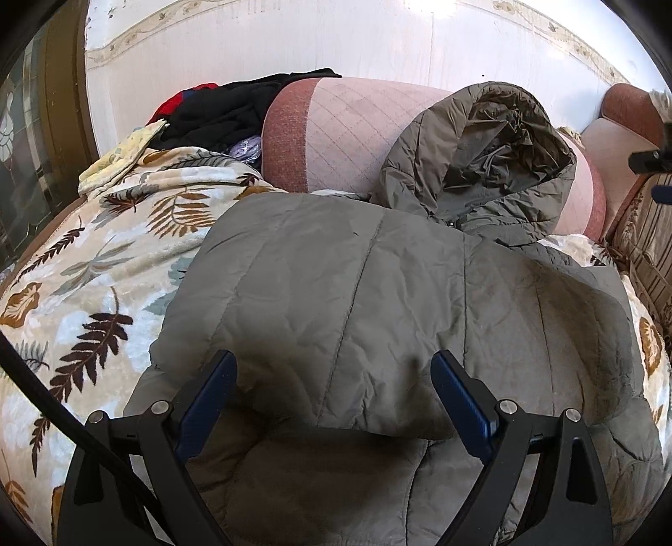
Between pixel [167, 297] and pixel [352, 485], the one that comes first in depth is pixel [352, 485].
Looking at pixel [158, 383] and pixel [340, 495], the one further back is pixel [158, 383].
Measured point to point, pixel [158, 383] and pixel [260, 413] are 7.7 cm apart.
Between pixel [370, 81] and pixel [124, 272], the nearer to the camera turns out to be pixel [124, 272].
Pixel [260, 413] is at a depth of 13.1 cm.
